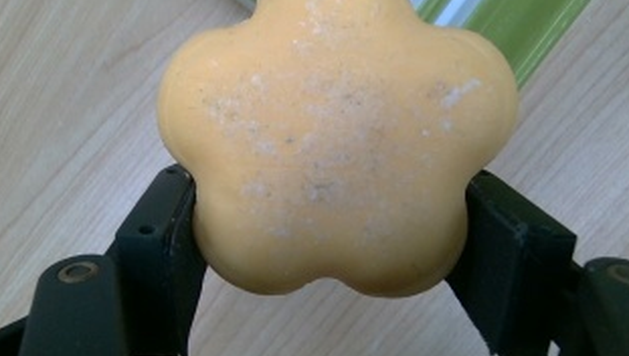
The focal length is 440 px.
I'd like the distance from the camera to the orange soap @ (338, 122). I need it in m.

0.062 m.

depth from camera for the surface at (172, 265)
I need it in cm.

6.5 cm.

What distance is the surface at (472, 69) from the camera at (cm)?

6.3 cm.

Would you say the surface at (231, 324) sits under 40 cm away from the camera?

Yep.

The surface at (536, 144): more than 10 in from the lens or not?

Nope.

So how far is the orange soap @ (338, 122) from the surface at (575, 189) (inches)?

6.2 in.

